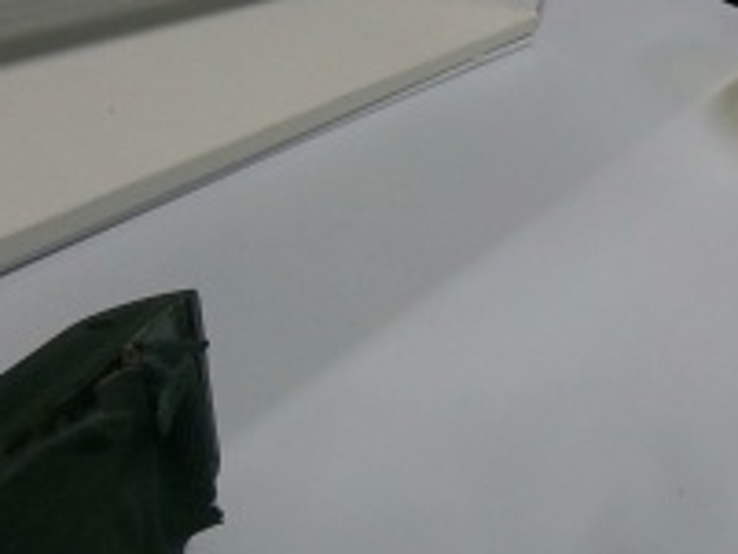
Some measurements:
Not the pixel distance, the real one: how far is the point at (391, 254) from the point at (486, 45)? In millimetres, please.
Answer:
roughly 162 millimeters
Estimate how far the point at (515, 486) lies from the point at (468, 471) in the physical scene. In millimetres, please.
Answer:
roughly 13 millimeters
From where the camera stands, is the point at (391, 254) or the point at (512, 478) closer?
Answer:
the point at (512, 478)
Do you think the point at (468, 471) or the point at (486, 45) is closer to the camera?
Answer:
the point at (468, 471)
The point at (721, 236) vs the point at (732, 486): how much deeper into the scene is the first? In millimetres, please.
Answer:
roughly 94 millimeters
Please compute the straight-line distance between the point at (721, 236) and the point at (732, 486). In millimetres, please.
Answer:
roughly 127 millimeters
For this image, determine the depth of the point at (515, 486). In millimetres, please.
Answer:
roughly 203 millimeters
